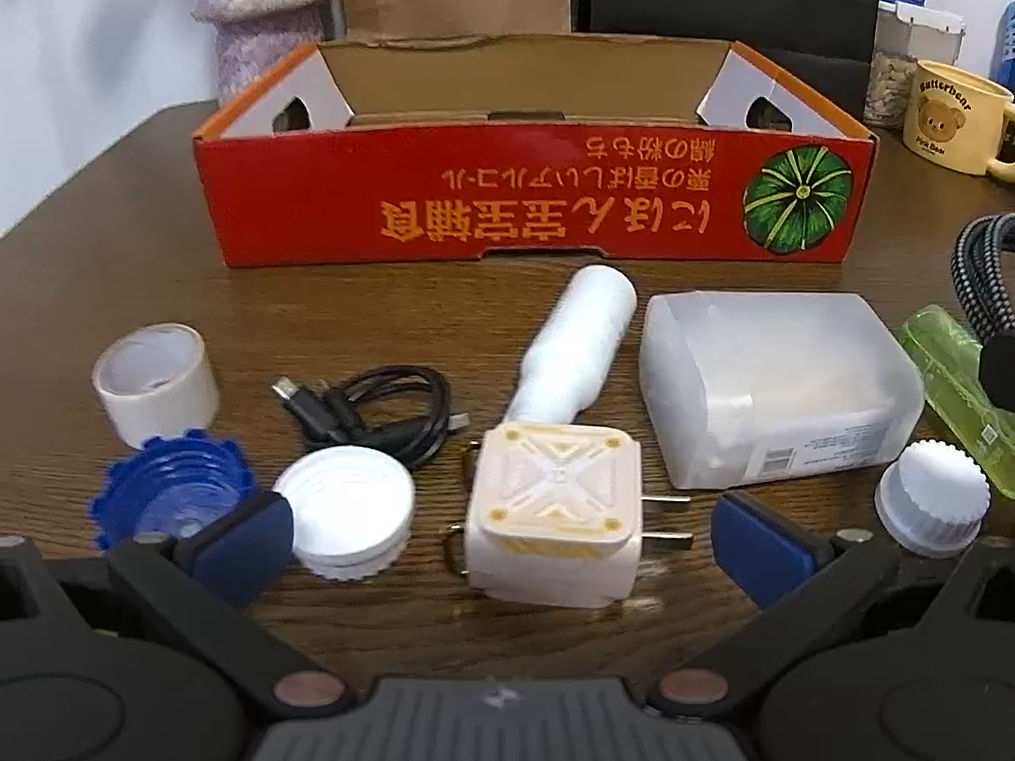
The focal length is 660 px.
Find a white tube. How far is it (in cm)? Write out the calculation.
Pixel: (568, 361)
Edges: (537, 335), (609, 366)
Span in the image = sqrt((609 - 537)^2 + (366 - 335)^2) = 78 px
Actual span: about 2.6 cm
Depth = focal length * actual span / span in the image = 660 * 2.6 / 78 = 22.0 cm
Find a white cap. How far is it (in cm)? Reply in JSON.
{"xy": [930, 496], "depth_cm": 16.9}
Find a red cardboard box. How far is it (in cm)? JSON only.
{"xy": [618, 146], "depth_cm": 27.5}
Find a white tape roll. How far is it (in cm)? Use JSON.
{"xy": [177, 388], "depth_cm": 20.5}
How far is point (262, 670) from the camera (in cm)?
6.1
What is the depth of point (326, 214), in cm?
29.5
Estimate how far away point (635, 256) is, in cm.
31.2
